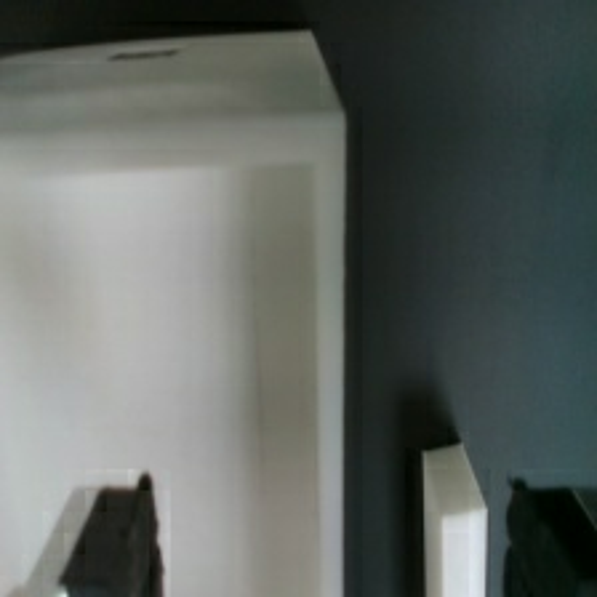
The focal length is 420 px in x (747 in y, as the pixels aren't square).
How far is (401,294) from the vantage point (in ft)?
0.66

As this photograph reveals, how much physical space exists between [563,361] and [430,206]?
85mm

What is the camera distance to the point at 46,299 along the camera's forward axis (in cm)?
17.5

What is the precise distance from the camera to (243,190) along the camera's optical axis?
0.16 meters

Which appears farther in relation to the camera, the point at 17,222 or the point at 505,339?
the point at 505,339

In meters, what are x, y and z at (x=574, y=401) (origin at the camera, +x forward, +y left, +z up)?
(0.216, -0.139, -0.031)

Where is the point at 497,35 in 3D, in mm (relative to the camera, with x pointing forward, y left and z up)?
(178, -82, 61)

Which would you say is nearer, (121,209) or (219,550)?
(121,209)

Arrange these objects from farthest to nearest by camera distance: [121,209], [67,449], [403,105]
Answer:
1. [67,449]
2. [403,105]
3. [121,209]

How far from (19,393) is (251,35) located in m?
0.15

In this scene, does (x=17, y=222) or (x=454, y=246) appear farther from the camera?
(x=454, y=246)

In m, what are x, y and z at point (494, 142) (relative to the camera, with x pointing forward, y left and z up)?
(0.188, -0.085, 0.038)

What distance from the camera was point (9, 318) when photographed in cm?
19.1

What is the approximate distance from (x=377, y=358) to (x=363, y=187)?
4.9 centimetres

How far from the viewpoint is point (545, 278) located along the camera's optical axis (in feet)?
0.66

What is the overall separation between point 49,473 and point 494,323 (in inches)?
8.93

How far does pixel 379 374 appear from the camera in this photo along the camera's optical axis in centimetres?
20.9

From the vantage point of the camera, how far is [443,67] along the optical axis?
180 millimetres

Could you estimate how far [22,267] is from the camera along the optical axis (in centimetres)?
17.4

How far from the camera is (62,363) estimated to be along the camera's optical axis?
0.20m

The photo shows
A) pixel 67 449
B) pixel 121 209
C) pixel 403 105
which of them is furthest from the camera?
pixel 67 449

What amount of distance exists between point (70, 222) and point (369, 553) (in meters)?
0.17

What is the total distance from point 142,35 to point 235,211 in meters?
0.06
